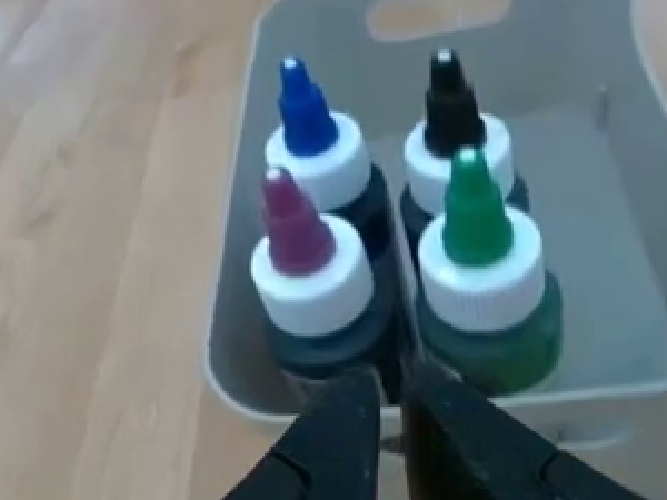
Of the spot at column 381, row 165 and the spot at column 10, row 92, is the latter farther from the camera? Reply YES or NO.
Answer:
YES.
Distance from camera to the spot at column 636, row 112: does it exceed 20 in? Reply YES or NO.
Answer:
NO.
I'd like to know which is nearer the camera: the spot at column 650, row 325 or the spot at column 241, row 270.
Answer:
The spot at column 241, row 270.
